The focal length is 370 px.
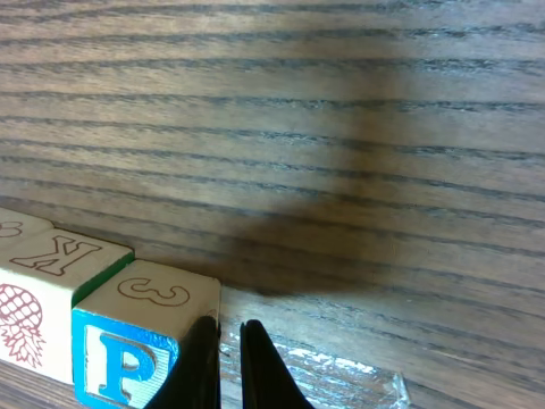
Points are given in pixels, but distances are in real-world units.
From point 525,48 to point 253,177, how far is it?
67mm

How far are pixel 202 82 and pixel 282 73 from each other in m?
0.021

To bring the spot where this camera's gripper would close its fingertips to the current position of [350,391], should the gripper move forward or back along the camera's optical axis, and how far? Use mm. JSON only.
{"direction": "forward", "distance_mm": 18}

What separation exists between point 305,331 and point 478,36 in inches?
3.38

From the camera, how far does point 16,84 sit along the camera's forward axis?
107 mm

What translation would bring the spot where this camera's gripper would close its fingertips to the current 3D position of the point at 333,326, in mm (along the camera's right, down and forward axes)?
(26, 1, 14)

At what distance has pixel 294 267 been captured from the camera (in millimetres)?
105

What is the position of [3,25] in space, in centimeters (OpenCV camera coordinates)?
(-8.0, -5.3, 10.2)

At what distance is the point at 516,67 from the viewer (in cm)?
8.3

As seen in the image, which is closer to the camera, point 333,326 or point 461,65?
point 461,65

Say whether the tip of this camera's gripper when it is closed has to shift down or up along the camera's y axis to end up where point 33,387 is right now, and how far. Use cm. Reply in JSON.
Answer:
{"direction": "down", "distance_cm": 4.1}

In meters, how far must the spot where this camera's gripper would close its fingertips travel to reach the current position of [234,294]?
0.019

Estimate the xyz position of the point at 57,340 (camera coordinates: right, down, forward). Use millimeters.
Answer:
(-56, 35, 90)

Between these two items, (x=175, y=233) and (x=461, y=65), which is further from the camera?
(x=175, y=233)

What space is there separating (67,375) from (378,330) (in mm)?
85

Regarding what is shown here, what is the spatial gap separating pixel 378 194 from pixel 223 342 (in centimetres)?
6.7

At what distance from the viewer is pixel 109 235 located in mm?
115

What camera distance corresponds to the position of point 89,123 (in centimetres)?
10.5

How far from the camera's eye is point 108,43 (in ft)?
0.321

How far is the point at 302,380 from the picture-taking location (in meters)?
0.115

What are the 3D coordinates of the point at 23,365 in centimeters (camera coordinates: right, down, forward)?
(-6.9, 4.5, 9.6)

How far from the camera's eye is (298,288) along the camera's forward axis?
10.7 cm

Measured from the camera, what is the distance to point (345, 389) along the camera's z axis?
0.113 metres

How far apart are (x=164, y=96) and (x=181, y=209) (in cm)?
3.3
